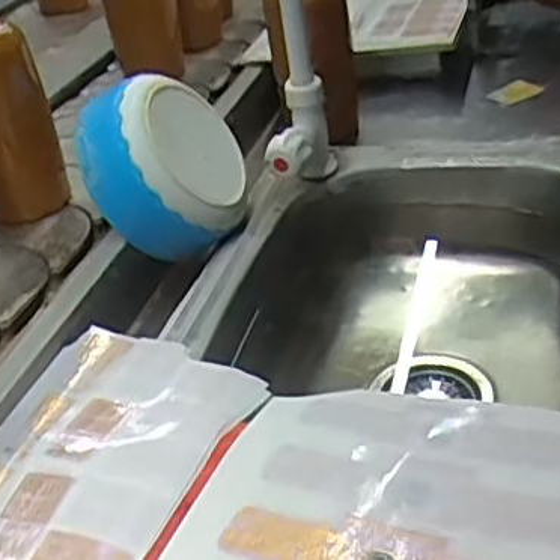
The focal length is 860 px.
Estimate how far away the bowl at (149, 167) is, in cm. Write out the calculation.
Endpoints: (160, 74), (160, 260)
Real span ≈ 15.6 cm
Span in the image = 260 − 74 = 186 px
Distance from the camera = focal length × real span / span in the image = 860 × 15.6 / 186 = 72.1 cm
